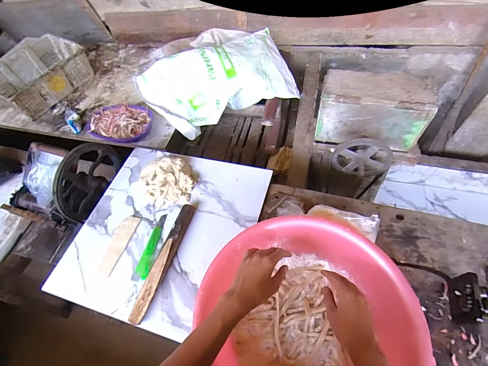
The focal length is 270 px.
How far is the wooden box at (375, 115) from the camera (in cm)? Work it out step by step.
Edges: (319, 101), (435, 114)
Real size ≈ 42.6 cm
Size in the image = sqrt((435 - 319)^2 + (114 - 101)^2) = 117 px
Distance = focal length * real size / size in the image = 270 * 42.6 / 117 = 98.3 cm
